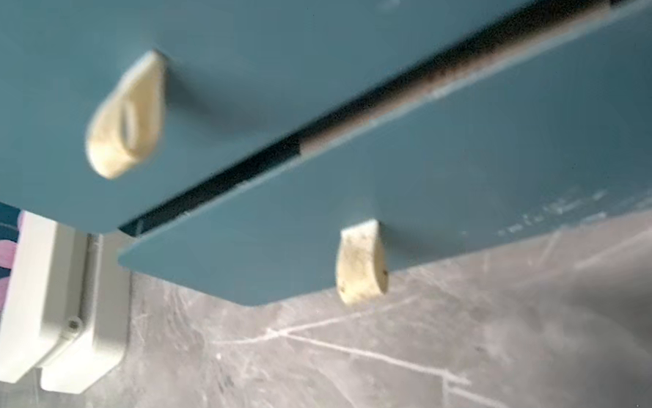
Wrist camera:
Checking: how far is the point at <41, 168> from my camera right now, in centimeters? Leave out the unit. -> 13.3
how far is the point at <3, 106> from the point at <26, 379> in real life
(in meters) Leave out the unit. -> 0.368
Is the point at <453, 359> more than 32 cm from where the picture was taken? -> nope
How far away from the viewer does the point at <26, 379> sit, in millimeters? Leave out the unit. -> 392
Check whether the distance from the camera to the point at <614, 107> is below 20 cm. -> yep
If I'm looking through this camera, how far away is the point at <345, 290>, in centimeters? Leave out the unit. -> 13.7
